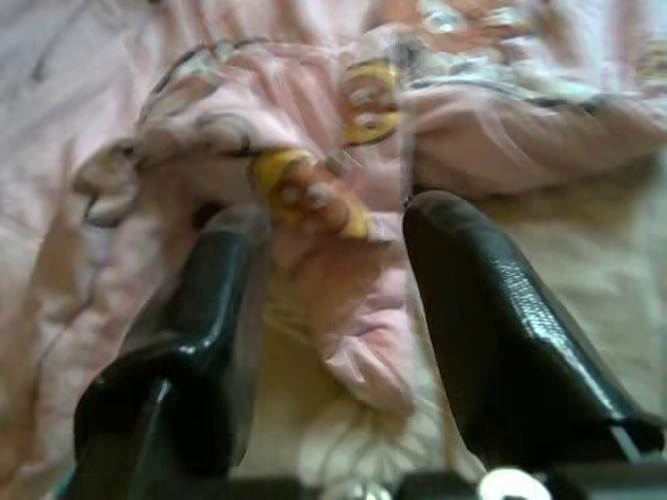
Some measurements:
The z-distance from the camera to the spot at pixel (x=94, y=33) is 474 millimetres.
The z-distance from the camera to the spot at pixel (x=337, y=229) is 248 millimetres.
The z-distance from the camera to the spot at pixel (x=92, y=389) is 65 millimetres.
